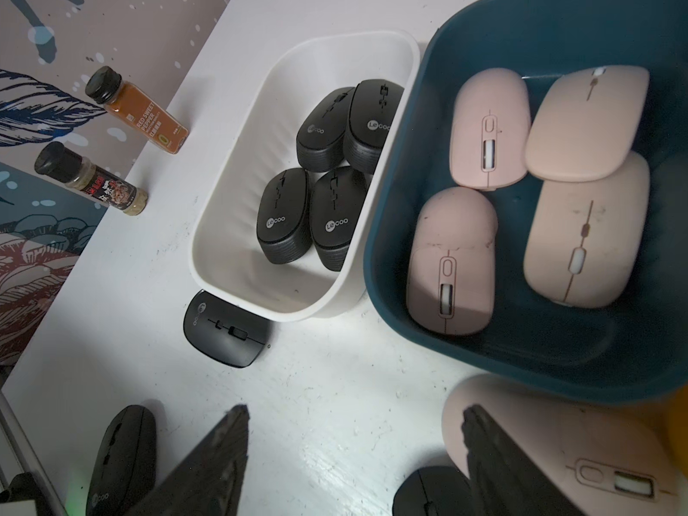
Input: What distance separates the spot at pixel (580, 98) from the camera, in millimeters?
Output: 185 millimeters
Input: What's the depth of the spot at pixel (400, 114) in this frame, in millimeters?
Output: 209 millimeters
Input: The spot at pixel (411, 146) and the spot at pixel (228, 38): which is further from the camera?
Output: the spot at pixel (228, 38)
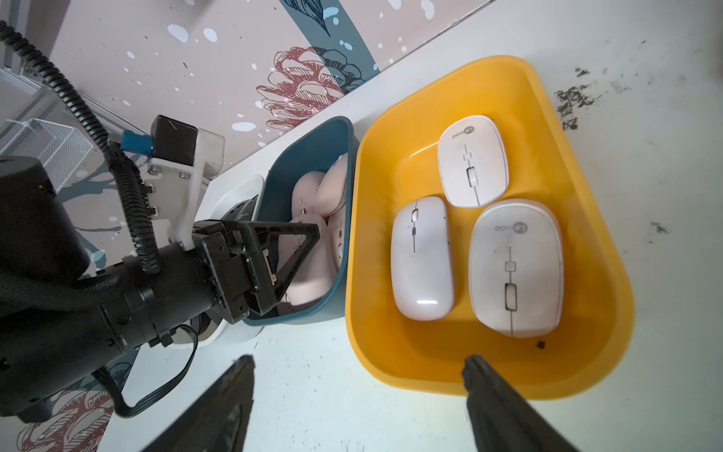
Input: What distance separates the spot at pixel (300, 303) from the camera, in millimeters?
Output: 286 millimeters
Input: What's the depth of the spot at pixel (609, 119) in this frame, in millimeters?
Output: 208 millimeters
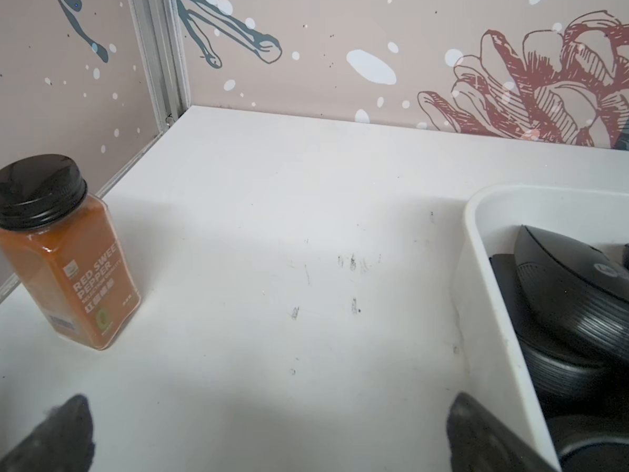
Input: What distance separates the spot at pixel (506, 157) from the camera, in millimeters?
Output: 390 millimeters
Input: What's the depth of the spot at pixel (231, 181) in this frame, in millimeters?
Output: 339 millimeters
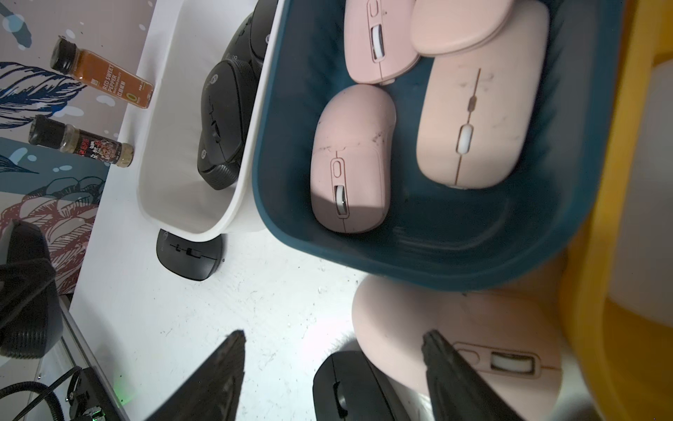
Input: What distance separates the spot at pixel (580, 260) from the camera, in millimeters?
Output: 79 millimeters
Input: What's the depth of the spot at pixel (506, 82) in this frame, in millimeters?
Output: 126 millimeters
